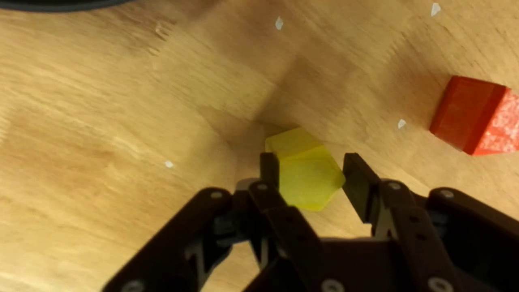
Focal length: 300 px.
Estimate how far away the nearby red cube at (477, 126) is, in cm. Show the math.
Real size: about 4.2 cm
Edge pixels: (470, 155), (488, 81)
Size in the image = sqrt((488 - 470)^2 + (155 - 81)^2) = 76 px
Depth = focal length * real size / size in the image = 300 * 4.2 / 76 = 16.6 cm
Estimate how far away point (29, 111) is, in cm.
16.5
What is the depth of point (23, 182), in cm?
18.0
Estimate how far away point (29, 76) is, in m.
0.158
